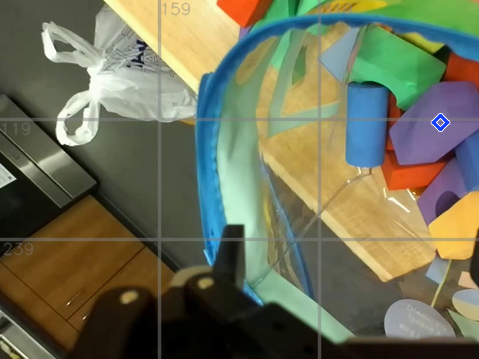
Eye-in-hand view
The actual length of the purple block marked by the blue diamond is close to 8.4 centimeters.
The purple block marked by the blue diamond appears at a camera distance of 31.8 centimeters.
